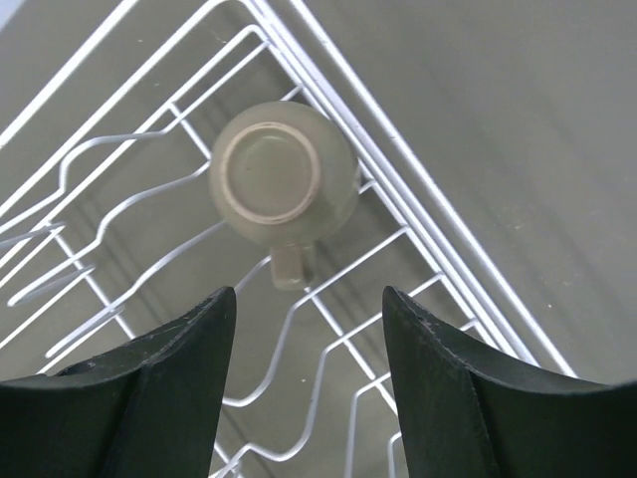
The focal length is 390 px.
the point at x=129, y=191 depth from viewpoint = 251 mm
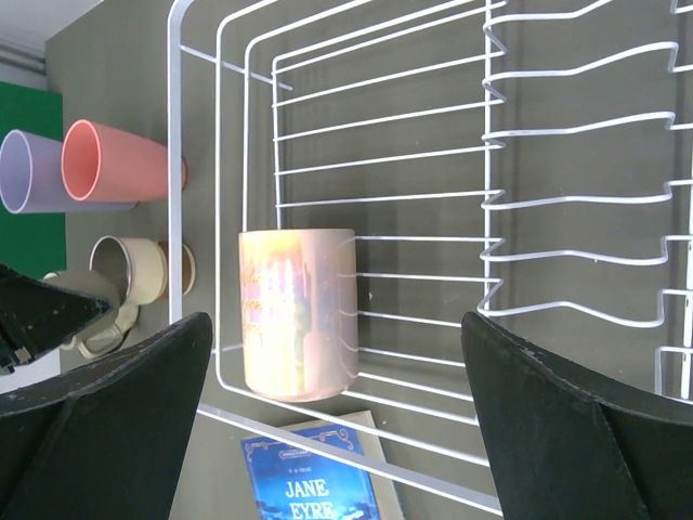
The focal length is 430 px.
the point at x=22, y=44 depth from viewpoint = 669 mm
